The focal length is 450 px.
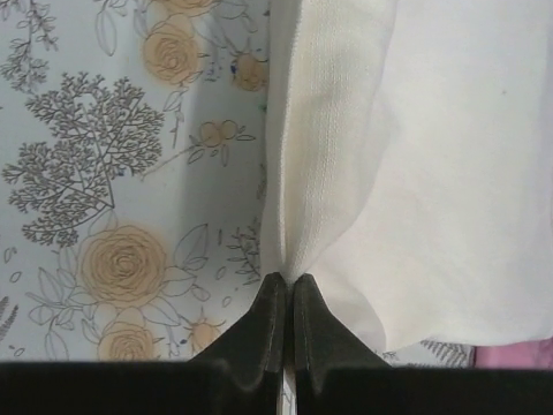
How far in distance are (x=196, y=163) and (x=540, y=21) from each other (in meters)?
0.243

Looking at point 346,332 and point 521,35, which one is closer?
point 346,332

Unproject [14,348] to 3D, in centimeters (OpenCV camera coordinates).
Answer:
(-11.9, 6.4, 20.5)

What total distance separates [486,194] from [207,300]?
18.1 cm

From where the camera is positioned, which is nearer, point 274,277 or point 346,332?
point 346,332

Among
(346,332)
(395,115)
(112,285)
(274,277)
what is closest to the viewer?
(346,332)

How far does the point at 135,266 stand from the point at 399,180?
0.494 feet

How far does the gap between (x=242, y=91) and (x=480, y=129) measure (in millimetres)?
150

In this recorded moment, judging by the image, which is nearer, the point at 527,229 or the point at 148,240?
the point at 148,240

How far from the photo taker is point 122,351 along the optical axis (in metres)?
0.220

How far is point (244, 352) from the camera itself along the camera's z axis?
0.082 meters

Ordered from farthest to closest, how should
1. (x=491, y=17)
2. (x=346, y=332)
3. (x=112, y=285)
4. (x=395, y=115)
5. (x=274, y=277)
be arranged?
(x=491, y=17), (x=395, y=115), (x=112, y=285), (x=274, y=277), (x=346, y=332)

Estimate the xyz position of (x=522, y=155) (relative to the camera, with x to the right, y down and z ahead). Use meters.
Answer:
(0.159, -0.034, 0.286)

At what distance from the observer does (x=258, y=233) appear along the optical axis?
0.787 feet

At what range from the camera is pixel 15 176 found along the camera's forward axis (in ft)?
0.673

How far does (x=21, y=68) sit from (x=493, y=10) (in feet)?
0.877

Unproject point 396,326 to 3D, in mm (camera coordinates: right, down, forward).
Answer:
(69, 68, 254)

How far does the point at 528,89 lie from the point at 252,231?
0.204 meters

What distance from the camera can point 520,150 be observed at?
0.937ft

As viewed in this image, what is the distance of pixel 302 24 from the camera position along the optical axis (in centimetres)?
15.4

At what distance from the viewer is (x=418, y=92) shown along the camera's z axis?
264mm

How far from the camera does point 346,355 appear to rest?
3.14 inches

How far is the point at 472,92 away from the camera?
0.905 feet
